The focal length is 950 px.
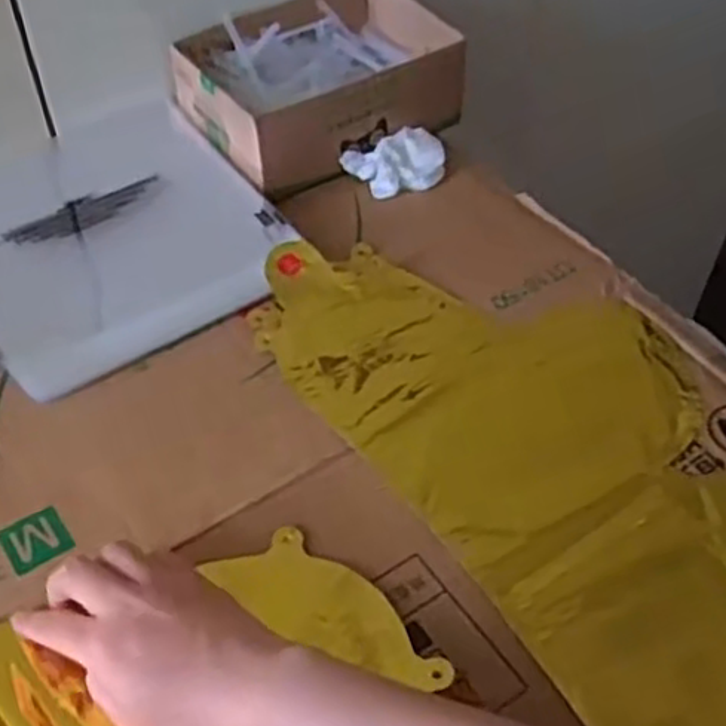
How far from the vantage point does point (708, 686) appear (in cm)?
46.9

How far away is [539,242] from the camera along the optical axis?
0.666 meters

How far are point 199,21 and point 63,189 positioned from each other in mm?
164

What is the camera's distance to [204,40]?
723mm

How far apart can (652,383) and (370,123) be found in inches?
10.87

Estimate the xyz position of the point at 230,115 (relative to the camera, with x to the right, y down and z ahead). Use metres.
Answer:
(-0.092, -0.170, 0.670)

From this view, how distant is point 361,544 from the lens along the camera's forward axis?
50.5 centimetres

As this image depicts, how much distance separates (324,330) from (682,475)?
232 mm

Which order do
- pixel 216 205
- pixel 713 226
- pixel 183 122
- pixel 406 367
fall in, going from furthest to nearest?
pixel 713 226 > pixel 183 122 > pixel 216 205 > pixel 406 367

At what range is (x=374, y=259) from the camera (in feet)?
2.110

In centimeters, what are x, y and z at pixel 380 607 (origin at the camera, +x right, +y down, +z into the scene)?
(0.9, 12.4, 47.5)

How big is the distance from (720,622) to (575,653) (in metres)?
0.081

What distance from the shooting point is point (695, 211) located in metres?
1.483

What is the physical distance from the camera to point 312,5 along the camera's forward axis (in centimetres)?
75.8

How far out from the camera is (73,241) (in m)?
0.653

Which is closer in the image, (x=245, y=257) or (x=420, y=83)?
(x=245, y=257)

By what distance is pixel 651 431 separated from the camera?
0.570 meters

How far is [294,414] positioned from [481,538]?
13.3cm

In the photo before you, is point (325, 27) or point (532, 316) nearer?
point (532, 316)

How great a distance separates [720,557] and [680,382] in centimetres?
12.2

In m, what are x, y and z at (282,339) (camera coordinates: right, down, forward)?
(-0.051, -0.014, 0.604)

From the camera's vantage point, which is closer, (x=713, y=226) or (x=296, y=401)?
(x=296, y=401)

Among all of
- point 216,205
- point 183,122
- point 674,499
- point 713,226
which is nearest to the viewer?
point 674,499
